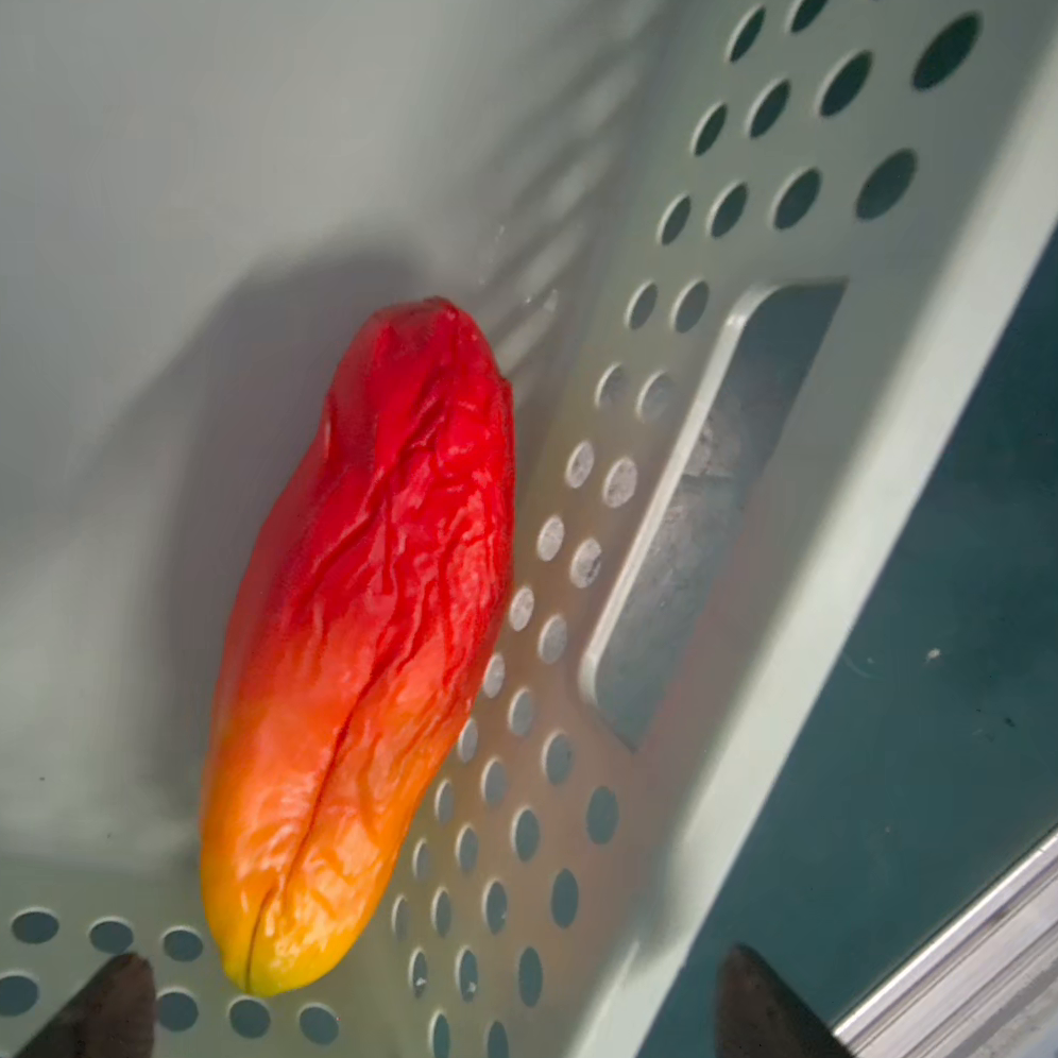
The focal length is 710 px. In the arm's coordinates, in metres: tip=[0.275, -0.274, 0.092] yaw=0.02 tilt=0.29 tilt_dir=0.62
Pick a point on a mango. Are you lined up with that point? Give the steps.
Mango: at (361, 642)
Going straight down, the gripper lands at: (384, 797)
Offset right in the picture ≈ -0.002 m
Offset up in the picture ≈ 0.028 m
Picture right, in the arm's axes = (cos(yaw), sin(yaw)) = (cos(0.02), sin(0.02)) = (1.000, 0.020)
Picture up, in the arm's axes = (-sin(yaw), cos(yaw)) = (-0.020, 1.000)
Move = offset right × picture right + offset up × picture up = -0.002 × (1.000, 0.020) + 0.028 × (-0.020, 1.000) = (-0.003, 0.028) m
Target = tip + move = (0.275, -0.274) + (-0.003, 0.028) = (0.272, -0.246) m
Distance to move = √((-0.003)² + 0.028²) = 0.028 m
Lined up (within 0.02 m)? 0.028 ≥ 0.02, so no
